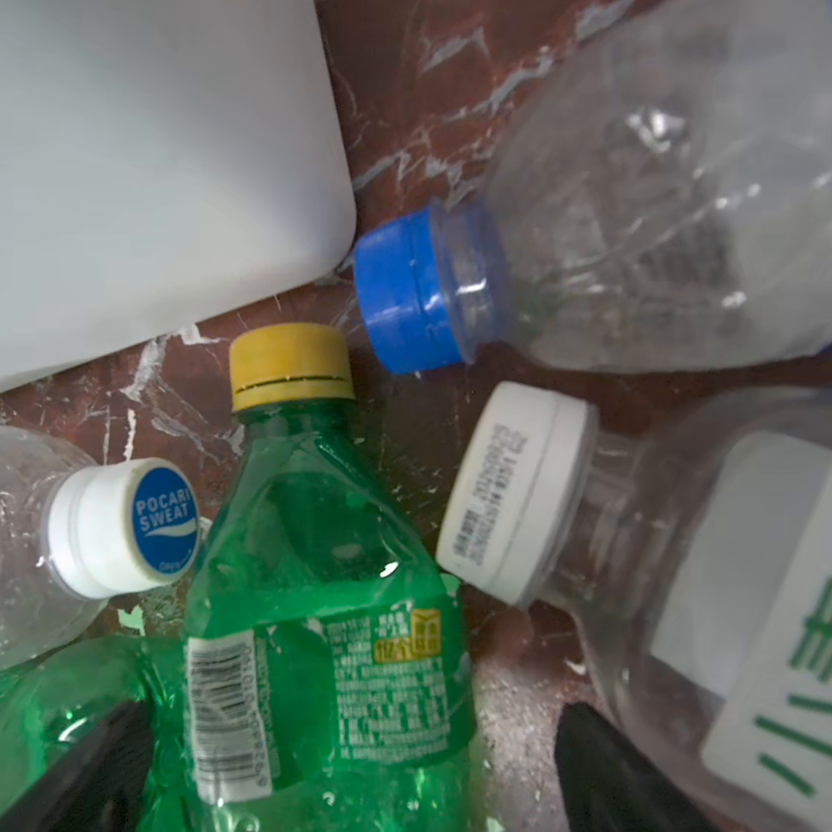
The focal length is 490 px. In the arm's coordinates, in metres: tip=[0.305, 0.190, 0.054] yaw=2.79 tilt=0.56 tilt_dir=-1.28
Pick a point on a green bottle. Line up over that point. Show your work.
Green bottle: pixel (332, 723)
Spot straight below the gripper: (354, 702)
Gap right in the picture ≈ -0.005 m
Gap up in the picture ≈ -0.005 m
Picture right, in the arm's axes = (cos(yaw), sin(yaw)) = (cos(2.79), sin(2.79)) = (-0.939, 0.344)
Picture up, in the arm's axes = (-sin(yaw), cos(yaw)) = (-0.344, -0.939)
Move = gap right × picture right + gap up × picture up = -0.005 × (-0.939, 0.344) + (-0.005) × (-0.344, -0.939) = (0.006, 0.003) m
Goal = tip + move = (0.305, 0.190) + (0.006, 0.003) = (0.311, 0.193) m
Length of the move = √(0.006² + 0.003²) = 0.007 m
Lined up before the move (within 0.02 m)? 0.007 < 0.02, so yes
